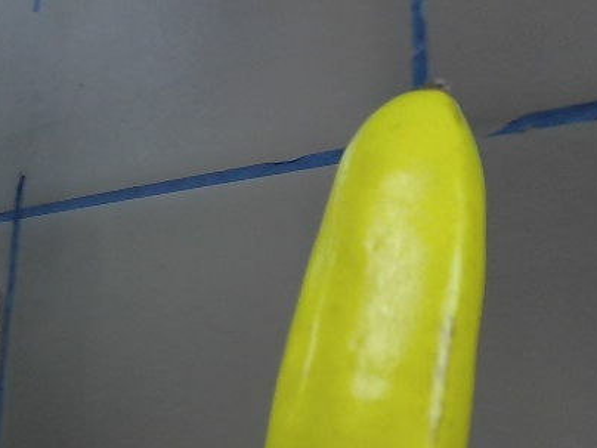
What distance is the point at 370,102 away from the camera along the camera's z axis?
45.0 cm

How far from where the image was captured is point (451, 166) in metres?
0.144

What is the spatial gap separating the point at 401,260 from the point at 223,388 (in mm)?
356

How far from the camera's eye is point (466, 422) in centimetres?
12.8

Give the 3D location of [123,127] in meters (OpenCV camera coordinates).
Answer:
(-0.147, -0.081, 0.577)

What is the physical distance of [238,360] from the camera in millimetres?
463

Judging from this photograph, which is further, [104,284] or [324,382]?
[104,284]

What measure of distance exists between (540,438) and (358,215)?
0.865 ft

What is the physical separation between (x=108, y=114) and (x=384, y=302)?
507mm

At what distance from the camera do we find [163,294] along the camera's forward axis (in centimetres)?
51.3

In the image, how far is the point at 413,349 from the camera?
12.5 centimetres

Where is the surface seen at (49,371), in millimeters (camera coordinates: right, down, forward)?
(-211, 125, 565)

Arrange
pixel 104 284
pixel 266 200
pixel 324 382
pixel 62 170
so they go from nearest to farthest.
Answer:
1. pixel 324 382
2. pixel 266 200
3. pixel 104 284
4. pixel 62 170

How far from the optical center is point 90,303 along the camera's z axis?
0.555 meters

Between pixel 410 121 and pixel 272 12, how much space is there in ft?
1.268

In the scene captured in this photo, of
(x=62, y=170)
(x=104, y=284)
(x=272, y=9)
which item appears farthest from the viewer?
(x=62, y=170)

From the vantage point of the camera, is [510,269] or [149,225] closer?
[510,269]

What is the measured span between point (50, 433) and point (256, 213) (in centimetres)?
26.0

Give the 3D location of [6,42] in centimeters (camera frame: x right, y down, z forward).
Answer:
(-29.9, -18.6, 70.3)

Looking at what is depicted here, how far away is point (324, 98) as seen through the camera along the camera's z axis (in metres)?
0.471

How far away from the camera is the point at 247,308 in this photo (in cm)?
46.8

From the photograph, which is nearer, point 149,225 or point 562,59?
point 562,59

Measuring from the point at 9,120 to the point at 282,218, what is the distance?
0.355m
